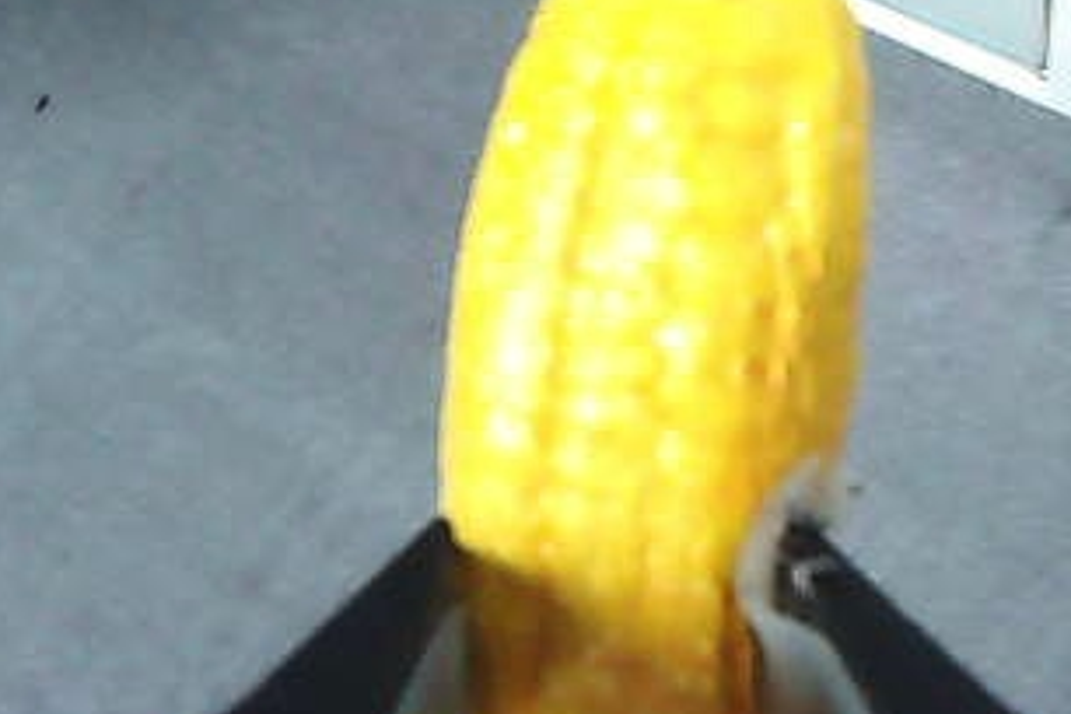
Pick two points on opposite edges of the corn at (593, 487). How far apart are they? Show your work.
Physical size ≈ 2.6 cm
Opposite edges: (441, 474), (776, 504)
Size in the image = √((776 - 441)² + (504 - 474)²) = 336 px
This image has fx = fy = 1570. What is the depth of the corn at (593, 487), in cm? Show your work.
Distance from the camera = focal length · physical size / size in the image = 1570 · 2.6 / 336 = 12.1 cm
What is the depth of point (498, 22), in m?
0.418
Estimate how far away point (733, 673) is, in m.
0.120
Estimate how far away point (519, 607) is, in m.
0.120
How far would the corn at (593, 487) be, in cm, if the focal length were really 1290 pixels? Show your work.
Distance from the camera = focal length · physical size / size in the image = 1290 · 2.6 / 336 = 10.0 cm
